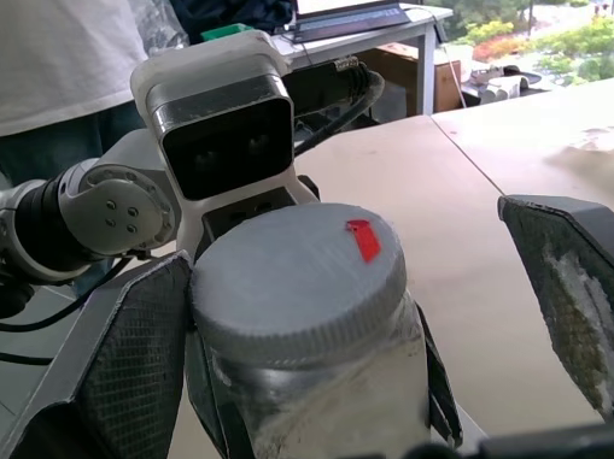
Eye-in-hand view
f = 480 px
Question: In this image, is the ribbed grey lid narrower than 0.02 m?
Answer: no

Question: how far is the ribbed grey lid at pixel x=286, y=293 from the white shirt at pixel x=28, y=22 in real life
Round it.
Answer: 1.08 m

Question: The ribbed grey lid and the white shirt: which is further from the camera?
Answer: the white shirt

